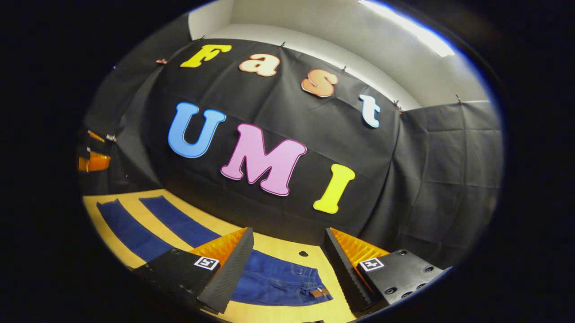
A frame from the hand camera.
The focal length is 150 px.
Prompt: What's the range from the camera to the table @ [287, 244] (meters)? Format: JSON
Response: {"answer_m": 0.688}

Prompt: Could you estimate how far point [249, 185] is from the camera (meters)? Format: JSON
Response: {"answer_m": 0.613}

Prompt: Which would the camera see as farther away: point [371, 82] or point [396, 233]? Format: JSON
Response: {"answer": "point [371, 82]"}

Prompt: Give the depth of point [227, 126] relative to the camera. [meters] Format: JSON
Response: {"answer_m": 0.585}

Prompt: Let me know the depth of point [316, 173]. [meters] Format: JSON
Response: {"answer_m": 0.662}

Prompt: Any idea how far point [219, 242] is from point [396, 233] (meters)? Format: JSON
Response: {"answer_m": 1.078}

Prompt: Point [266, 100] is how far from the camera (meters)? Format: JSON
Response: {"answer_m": 0.610}

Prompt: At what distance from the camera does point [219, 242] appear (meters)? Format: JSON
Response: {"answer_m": 0.095}

